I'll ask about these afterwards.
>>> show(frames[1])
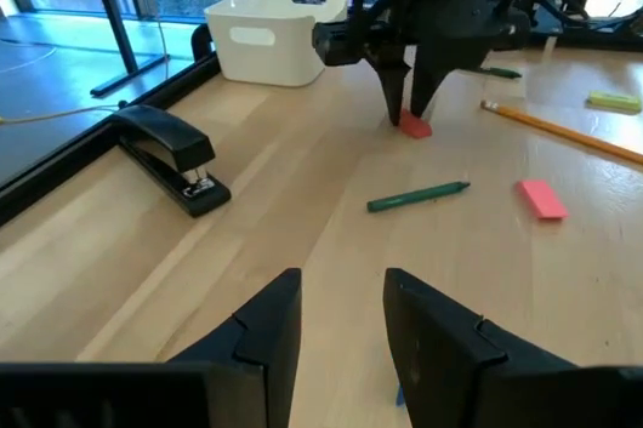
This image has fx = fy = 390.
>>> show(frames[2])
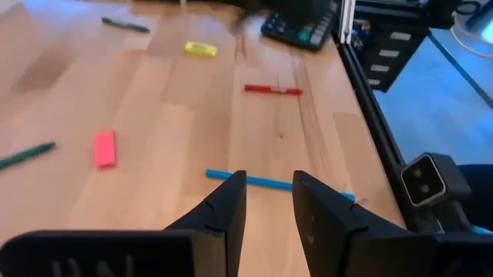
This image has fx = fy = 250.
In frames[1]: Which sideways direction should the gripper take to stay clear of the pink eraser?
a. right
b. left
b
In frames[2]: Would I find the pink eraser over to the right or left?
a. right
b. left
b
